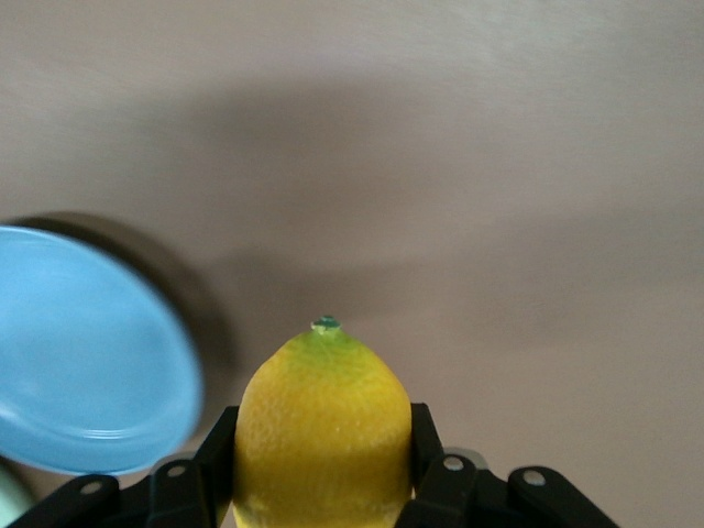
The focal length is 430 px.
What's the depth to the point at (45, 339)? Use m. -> approximately 0.292m
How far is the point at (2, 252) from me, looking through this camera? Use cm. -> approximately 26.2cm
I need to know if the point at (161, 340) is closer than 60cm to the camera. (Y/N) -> Y
